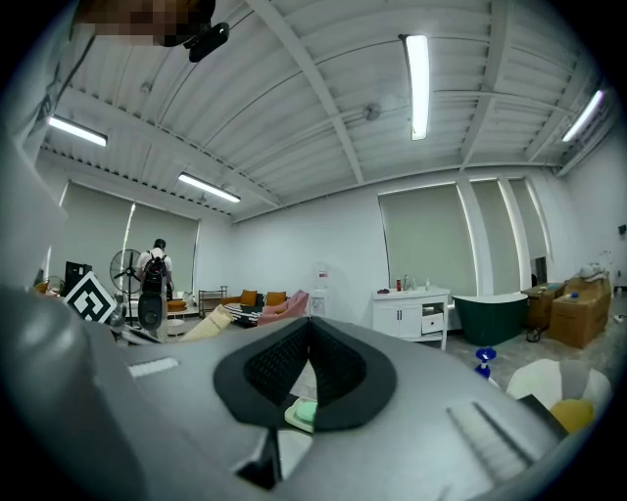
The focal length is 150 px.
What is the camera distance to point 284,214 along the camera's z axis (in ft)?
10.895

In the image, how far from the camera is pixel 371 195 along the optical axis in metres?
2.502

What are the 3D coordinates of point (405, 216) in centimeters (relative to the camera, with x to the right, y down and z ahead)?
(158.7, -51.2, 223.1)

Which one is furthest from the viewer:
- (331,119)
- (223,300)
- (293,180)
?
(223,300)

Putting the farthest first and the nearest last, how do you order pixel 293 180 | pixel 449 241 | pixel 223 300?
pixel 223 300
pixel 293 180
pixel 449 241

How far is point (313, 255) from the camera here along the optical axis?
280.3cm

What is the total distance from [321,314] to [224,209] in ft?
11.588

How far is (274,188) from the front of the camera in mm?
2816

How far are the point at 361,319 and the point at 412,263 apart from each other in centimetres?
121.1

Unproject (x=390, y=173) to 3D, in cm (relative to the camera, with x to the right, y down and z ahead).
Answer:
(132.7, -122.7, 215.6)

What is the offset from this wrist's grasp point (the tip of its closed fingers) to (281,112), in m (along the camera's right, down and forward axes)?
(-0.315, -1.545, 1.177)

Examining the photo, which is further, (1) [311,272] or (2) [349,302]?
(1) [311,272]

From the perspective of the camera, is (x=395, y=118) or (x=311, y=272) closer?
(x=395, y=118)

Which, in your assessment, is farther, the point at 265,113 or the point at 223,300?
the point at 223,300

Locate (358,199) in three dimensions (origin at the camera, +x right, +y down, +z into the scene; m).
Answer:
(0.874, -0.890, 2.608)

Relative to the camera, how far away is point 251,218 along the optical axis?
3847 mm

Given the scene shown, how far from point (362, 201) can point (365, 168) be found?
1.878 ft

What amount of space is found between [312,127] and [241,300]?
359.0 cm

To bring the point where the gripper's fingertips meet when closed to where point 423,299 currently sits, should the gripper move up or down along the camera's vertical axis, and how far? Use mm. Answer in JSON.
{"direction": "down", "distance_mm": 590}

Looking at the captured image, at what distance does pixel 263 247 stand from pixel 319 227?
1488 millimetres

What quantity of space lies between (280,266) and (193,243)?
2.406 metres

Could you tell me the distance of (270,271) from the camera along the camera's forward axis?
10.535 ft

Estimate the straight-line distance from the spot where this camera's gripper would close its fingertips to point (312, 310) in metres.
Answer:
2.348

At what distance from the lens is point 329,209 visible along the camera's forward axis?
2.828 metres

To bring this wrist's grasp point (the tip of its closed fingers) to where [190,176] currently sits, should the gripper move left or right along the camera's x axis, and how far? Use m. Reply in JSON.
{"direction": "left", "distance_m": 1.759}

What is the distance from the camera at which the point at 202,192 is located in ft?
8.806

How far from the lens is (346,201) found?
2702 millimetres
